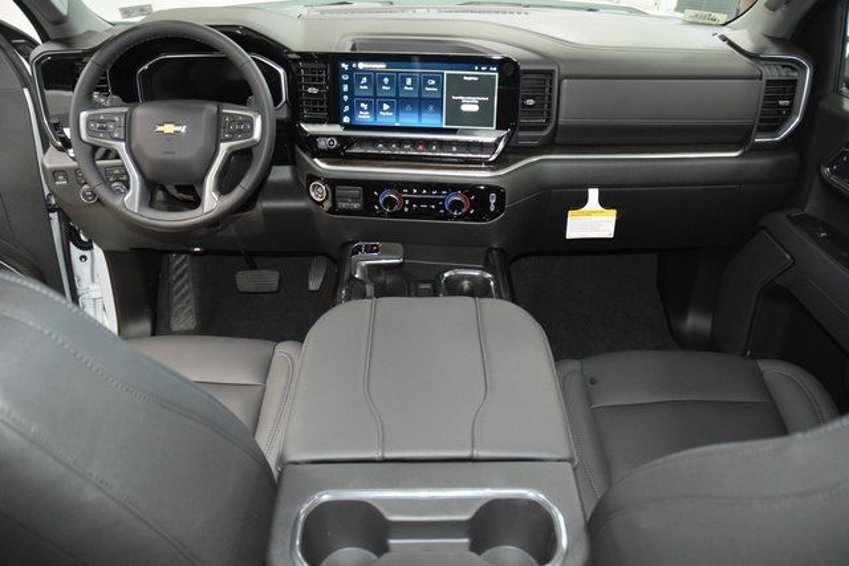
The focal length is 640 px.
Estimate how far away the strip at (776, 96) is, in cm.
134.5
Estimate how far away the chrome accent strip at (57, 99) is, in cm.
131.9
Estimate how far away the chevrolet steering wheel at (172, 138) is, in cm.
119.7
